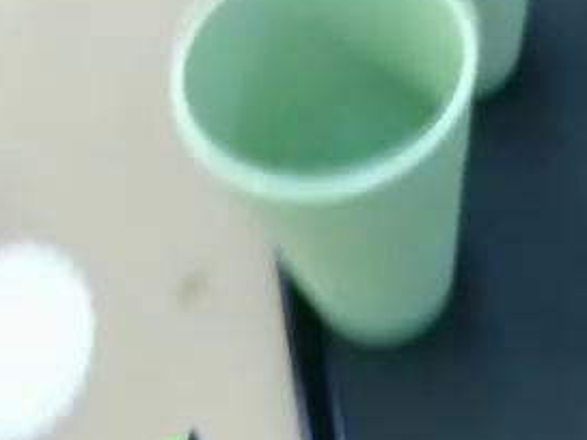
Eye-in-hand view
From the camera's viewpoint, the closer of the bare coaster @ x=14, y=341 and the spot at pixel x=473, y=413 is the spot at pixel x=473, y=413.
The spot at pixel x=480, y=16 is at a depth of 13 inches.
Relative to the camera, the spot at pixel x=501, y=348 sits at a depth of 13 inches.
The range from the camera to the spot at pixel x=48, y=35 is 18 inches.
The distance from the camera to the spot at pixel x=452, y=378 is 13 inches.
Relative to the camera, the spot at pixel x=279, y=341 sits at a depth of 14 inches.
